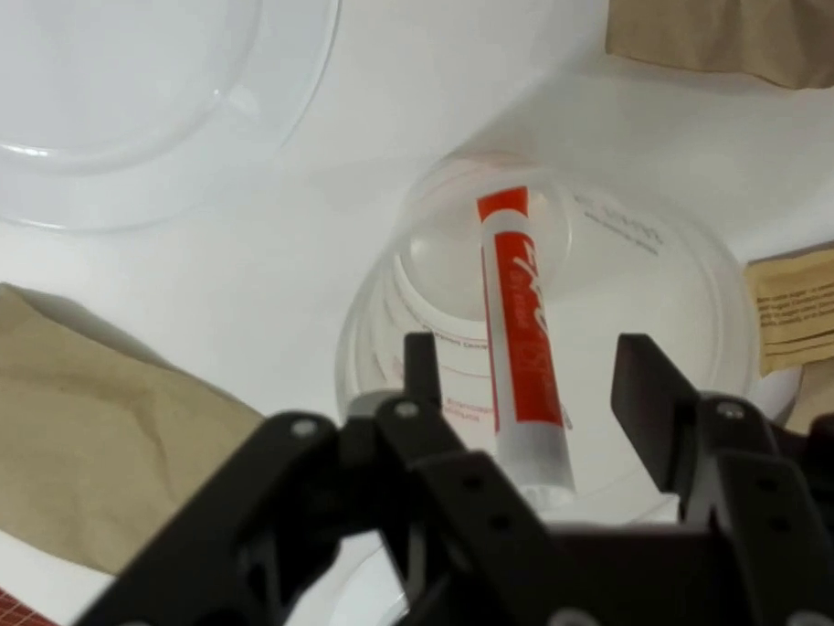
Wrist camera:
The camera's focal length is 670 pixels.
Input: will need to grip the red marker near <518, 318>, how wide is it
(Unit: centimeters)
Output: 1.7 centimeters
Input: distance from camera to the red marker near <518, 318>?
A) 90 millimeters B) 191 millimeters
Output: B) 191 millimeters
